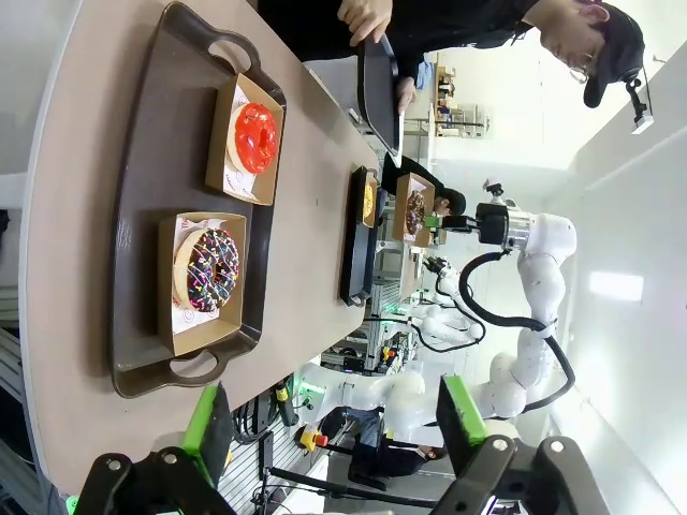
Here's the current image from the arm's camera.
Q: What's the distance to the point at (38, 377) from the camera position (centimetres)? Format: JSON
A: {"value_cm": 23.5}
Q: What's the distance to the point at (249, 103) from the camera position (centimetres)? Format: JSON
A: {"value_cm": 44.5}
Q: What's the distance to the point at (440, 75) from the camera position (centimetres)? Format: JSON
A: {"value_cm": 459.0}
